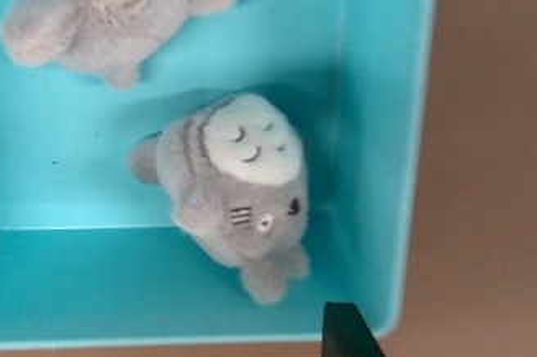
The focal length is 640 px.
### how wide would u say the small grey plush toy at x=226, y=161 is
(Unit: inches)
3.1

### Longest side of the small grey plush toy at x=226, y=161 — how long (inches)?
4.3

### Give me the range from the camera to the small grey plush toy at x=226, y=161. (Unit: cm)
32.6

